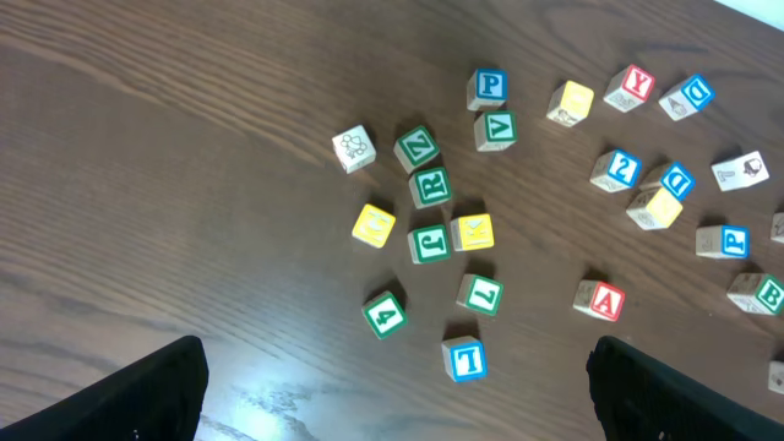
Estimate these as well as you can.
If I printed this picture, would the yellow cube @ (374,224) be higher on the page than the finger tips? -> yes
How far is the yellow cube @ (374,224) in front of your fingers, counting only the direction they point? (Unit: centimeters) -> 24.4 centimeters
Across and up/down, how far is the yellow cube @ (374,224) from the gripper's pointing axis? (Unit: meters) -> left by 0.018 meters, down by 0.086 meters
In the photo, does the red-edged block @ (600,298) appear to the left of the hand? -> no
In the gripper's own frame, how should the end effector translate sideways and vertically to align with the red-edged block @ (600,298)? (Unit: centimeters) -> right by 19.3 centimeters, down by 15.6 centimeters
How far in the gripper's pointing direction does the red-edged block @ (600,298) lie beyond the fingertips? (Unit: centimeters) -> 23.1 centimeters
